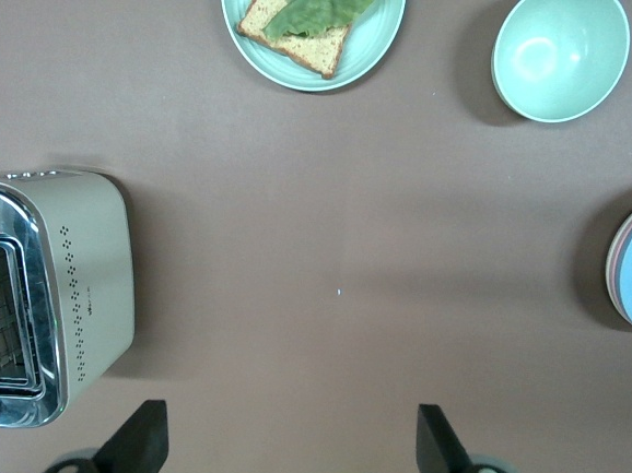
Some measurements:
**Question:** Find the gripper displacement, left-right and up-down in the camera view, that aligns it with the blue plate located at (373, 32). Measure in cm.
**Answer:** 7.0 right, then 29.6 up

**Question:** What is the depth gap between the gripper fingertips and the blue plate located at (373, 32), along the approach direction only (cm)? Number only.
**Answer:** 33.1

